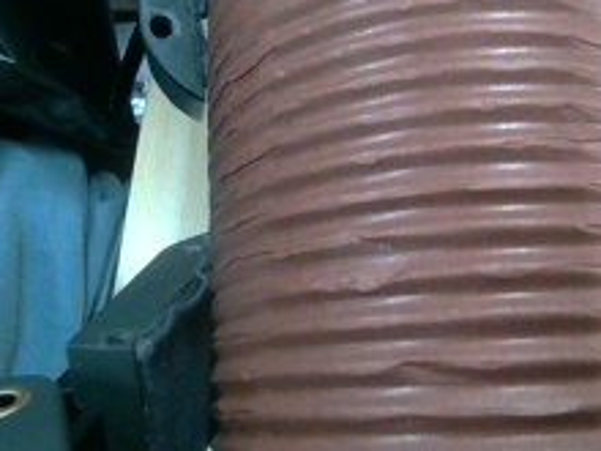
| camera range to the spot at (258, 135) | 7.1 centimeters |
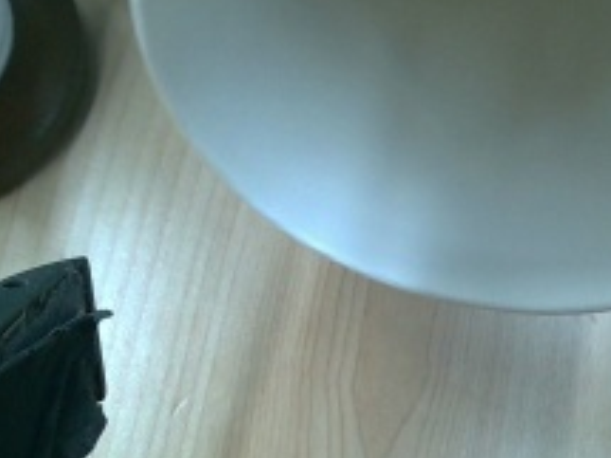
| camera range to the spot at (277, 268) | 18.7 centimeters |
